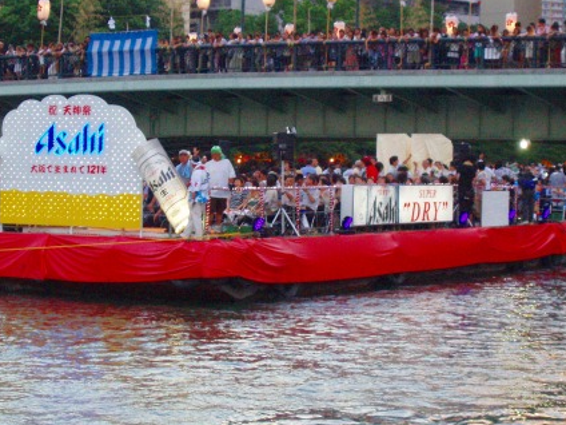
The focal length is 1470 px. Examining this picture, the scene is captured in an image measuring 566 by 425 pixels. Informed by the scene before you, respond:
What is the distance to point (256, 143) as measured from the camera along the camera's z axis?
228 feet

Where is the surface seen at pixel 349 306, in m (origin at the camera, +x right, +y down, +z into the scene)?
(1.17, 1.67, 26.11)

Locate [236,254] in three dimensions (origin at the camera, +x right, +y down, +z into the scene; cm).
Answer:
(-80, 73, 2540)

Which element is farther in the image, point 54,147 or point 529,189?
point 529,189

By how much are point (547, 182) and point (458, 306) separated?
21258mm

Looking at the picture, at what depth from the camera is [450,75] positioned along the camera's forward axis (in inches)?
1590

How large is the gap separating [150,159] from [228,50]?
62.4 feet

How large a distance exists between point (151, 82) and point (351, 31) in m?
6.90

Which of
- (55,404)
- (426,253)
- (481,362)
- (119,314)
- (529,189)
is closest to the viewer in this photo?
(55,404)

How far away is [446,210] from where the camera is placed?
109 ft

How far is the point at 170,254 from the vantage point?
996 inches

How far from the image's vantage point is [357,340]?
69.8 feet

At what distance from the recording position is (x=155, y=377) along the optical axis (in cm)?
1755

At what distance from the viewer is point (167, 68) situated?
156 ft

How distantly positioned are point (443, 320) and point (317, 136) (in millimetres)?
24377

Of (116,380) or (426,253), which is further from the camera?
(426,253)

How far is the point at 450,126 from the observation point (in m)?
44.4

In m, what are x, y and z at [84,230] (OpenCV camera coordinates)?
(-3.76, 0.34, 27.78)

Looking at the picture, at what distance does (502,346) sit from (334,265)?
7316 millimetres

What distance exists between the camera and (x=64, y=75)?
50.3 m

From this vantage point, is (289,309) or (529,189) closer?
(289,309)

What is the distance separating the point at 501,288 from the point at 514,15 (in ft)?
51.3

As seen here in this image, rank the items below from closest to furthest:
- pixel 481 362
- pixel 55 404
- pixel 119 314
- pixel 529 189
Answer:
pixel 55 404 → pixel 481 362 → pixel 119 314 → pixel 529 189
